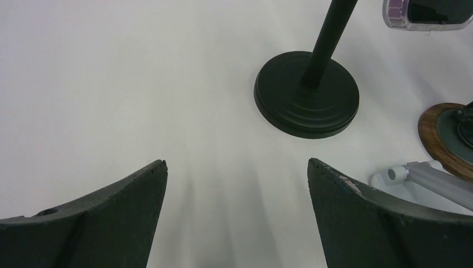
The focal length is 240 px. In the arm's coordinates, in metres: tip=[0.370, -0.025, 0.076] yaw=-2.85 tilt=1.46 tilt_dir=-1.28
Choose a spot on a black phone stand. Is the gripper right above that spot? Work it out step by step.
Black phone stand: at (306, 89)
Spot straight below the gripper: (236, 198)
Error right in the image: about 0.072 m
Error up in the image: about 0.110 m
Image right, in the arm's axes = (cos(yaw), sin(yaw)) = (cos(-2.85), sin(-2.85)) = (-0.958, -0.287)
Image up, in the arm's axes = (-sin(yaw), cos(yaw)) = (0.287, -0.958)
Move = error right * image right + error up * image up = 0.072 * (-0.958, -0.287) + 0.110 * (0.287, -0.958) = (-0.037, -0.126) m
Goal = tip + move = (0.370, -0.025) + (-0.037, -0.126) = (0.333, -0.151) m
Distance to move = sqrt((-0.037)^2 + (-0.126)^2) = 0.131 m
Lined up (within 0.02 m)? 0.131 >= 0.02, so no
